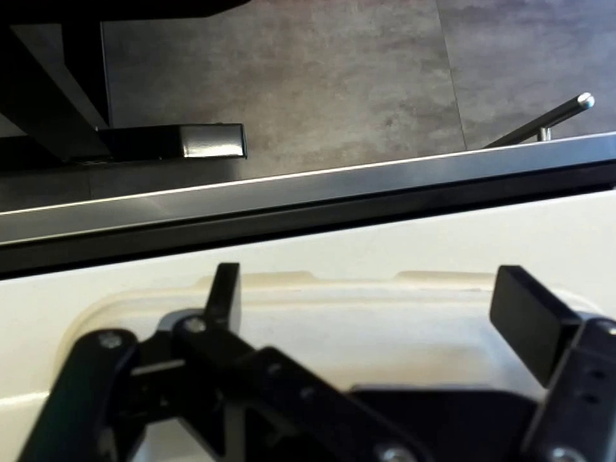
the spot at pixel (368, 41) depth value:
1237 mm.
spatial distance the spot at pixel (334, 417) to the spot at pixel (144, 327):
141 mm.
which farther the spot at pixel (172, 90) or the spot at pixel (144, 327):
The spot at pixel (172, 90).
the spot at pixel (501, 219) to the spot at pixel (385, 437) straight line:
204 mm.
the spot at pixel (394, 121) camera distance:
1216 mm.
